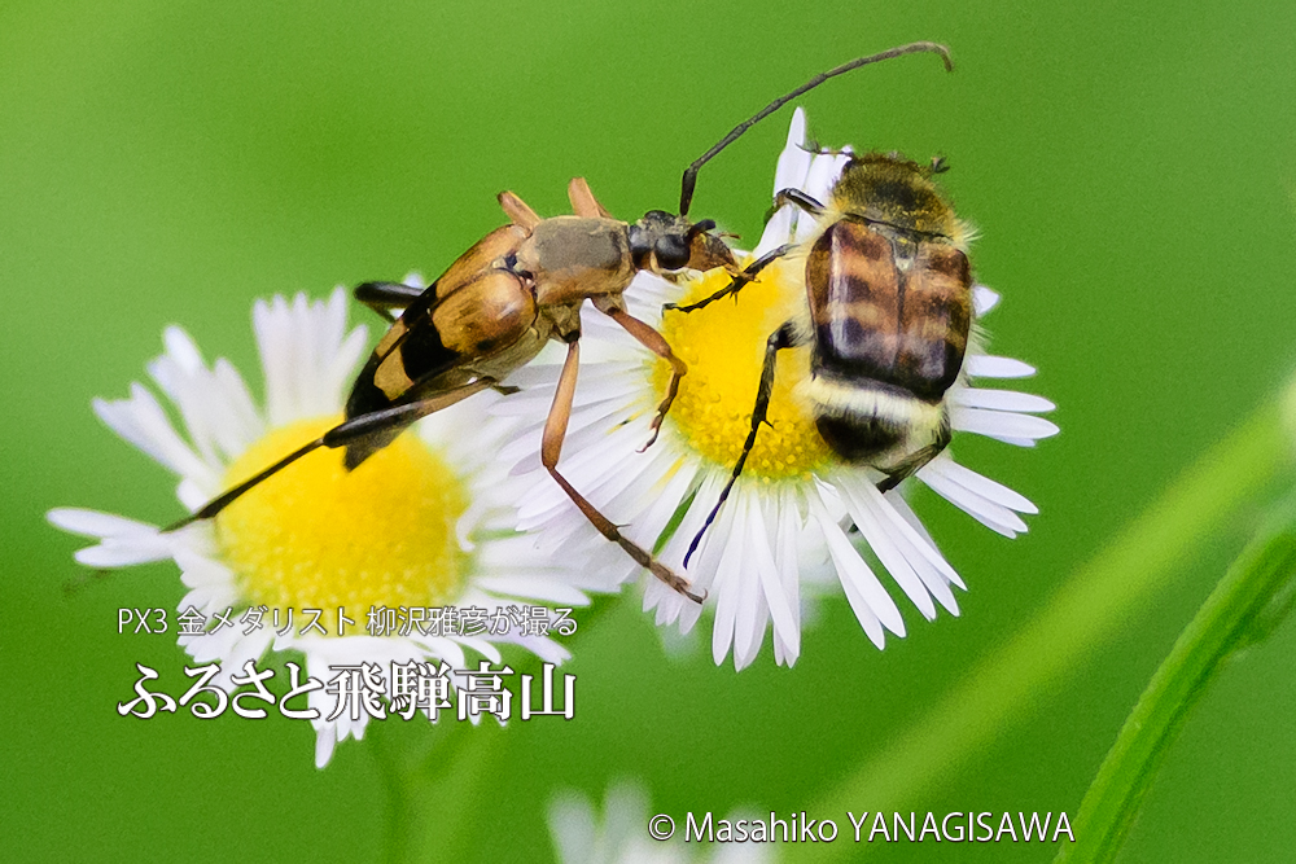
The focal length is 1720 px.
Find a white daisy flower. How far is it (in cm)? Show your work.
Location: (782, 463)
Endpoints: (521, 381), (1023, 529)
Span in the image = √((1023 - 521)² + (529 - 381)²) = 523 px
Physical span ≈ 1.6 cm
Distance from the camera = focal length · physical span / span in the image = 1720 · 1.6 / 523 = 5.3 cm
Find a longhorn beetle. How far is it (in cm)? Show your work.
Location: (528, 314)
Endpoints: (171, 527), (942, 55)
Span in the image = √((942 - 171)² + (527 - 55)²) = 904 px
Physical span ≈ 2.8 cm
Distance from the camera = focal length · physical span / span in the image = 1720 · 2.8 / 904 = 5.3 cm
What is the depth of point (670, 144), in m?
0.062
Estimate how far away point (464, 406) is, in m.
0.054
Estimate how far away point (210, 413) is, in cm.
5.4
